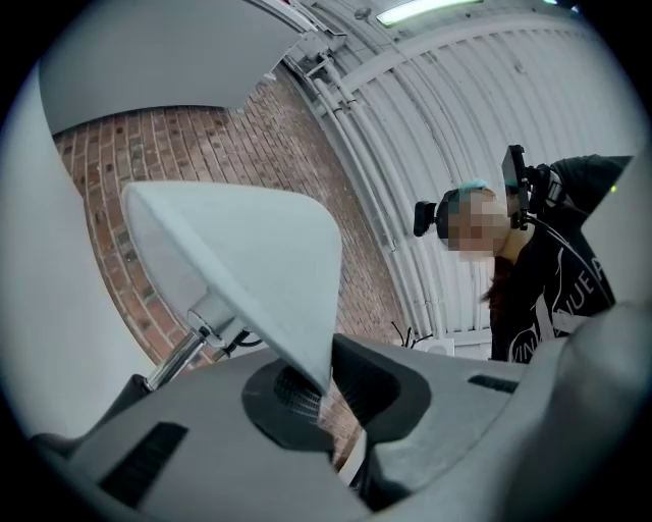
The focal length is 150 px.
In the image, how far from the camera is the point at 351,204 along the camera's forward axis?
1385 mm

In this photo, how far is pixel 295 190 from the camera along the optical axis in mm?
860

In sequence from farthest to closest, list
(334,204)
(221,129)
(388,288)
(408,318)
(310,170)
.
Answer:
(408,318)
(388,288)
(334,204)
(310,170)
(221,129)

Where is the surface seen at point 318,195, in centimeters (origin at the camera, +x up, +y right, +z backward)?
(44.1, -5.9, -101.9)

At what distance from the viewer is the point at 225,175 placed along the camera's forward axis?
21.58 inches

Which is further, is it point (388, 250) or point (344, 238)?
point (388, 250)

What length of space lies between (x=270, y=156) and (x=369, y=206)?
110.3 centimetres

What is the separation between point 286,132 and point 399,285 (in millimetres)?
1929

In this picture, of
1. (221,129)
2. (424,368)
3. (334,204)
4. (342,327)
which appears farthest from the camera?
(334,204)

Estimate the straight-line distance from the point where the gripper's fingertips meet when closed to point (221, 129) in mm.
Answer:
976

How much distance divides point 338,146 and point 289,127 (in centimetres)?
64.0

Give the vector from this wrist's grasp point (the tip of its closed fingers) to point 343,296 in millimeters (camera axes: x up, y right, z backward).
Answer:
(-190, 102, -877)

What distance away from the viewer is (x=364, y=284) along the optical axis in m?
1.224

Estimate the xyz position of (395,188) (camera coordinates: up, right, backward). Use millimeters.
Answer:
(652, 631, -1276)

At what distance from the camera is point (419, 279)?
5.308 ft

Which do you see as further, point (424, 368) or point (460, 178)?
point (460, 178)

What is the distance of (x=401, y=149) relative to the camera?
1368mm

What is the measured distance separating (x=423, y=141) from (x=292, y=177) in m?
1.464

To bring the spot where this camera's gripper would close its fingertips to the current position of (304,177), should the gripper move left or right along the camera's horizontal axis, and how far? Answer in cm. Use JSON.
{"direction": "left", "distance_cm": 15.9}

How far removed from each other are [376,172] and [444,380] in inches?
61.53

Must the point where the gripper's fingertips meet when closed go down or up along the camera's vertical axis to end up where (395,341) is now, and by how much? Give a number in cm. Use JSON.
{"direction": "down", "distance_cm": 75.8}

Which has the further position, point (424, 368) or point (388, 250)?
point (388, 250)

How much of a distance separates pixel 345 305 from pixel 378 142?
1.396 metres

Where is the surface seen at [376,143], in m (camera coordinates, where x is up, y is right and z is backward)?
(1.034, 0.441, -1.153)

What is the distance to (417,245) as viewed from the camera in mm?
1424

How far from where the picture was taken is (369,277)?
1.321 m

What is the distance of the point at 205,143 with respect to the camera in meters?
0.480
